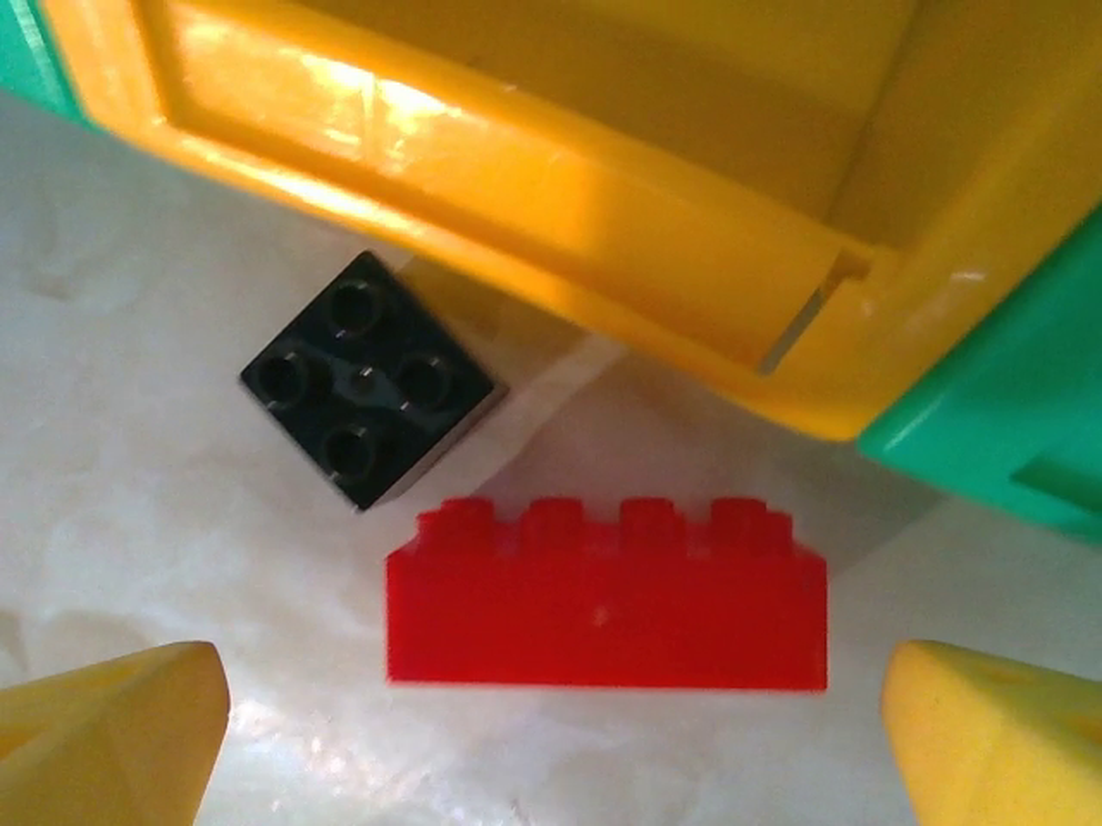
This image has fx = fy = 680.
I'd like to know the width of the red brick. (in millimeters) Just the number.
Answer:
25
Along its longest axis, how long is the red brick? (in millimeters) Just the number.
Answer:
63
